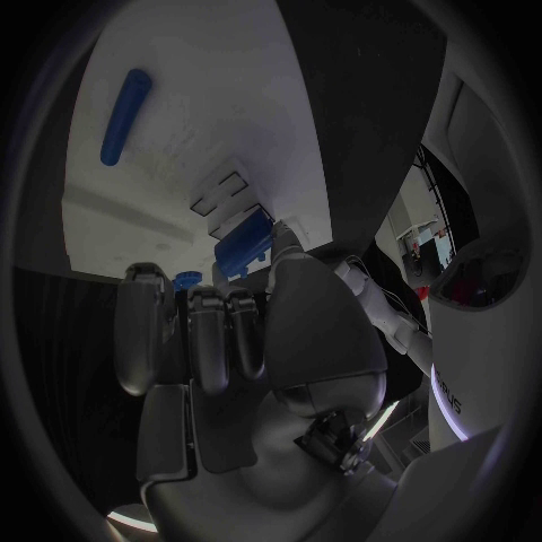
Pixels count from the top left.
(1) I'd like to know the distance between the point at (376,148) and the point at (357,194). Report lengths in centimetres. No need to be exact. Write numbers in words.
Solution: Seven centimetres.
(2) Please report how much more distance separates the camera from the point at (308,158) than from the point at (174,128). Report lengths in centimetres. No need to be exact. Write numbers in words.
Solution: Five centimetres.
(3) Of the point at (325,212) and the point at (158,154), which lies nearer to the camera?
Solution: The point at (158,154).
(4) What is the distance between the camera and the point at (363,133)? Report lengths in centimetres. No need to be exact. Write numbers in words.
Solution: Ten centimetres.
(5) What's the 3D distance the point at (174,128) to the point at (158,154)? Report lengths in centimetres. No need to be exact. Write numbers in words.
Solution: Two centimetres.
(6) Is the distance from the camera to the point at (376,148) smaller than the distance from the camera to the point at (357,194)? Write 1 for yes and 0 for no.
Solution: 1
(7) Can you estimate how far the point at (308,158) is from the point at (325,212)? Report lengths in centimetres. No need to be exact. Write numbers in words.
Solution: Ten centimetres.
